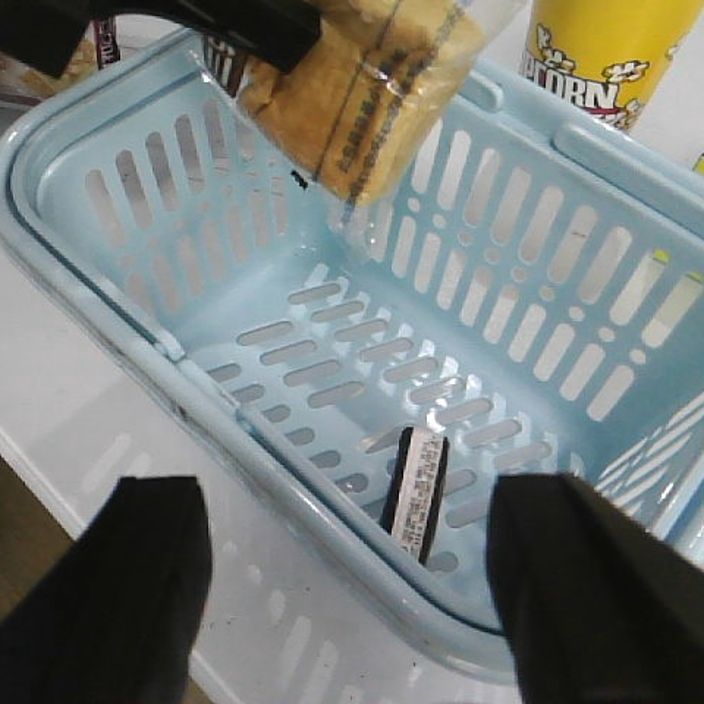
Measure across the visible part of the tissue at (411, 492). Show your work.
Real span ≈ 2.7 cm
Edge pixels: (389, 487), (442, 500)
Span in pixels = √((442 - 389)² + (500 - 487)²) = 55 px
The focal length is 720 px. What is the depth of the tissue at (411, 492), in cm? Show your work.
Depth = focal length · real span / span in pixels = 720 · 2.7 / 55 = 35.3 cm
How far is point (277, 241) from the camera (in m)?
0.499
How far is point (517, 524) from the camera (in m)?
0.096
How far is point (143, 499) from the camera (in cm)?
10.2
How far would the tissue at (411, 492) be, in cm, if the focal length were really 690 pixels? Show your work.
Depth = focal length · real span / span in pixels = 690 · 2.7 / 55 = 33.9 cm
